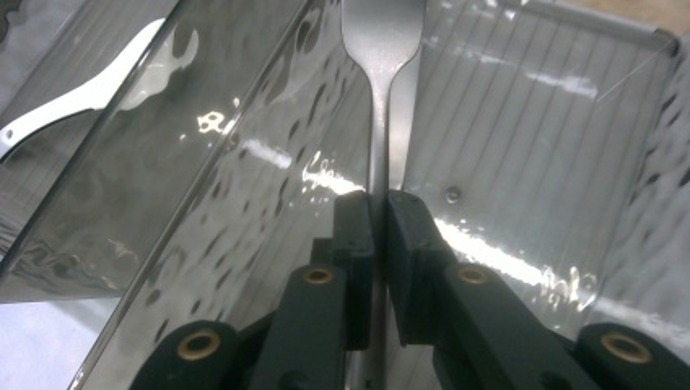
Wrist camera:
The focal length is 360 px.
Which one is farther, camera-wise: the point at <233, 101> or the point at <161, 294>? point at <233, 101>
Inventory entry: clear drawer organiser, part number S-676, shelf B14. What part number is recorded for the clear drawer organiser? The recorded part number is S-676.
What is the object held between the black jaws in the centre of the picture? A metal utensil
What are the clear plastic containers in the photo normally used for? Storing or organising small items
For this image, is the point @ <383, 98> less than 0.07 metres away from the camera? No
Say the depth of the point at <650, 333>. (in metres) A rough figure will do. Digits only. 0.12
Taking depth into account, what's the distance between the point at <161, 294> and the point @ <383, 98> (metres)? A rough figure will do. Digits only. 0.10
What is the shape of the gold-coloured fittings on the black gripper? Round, like rings
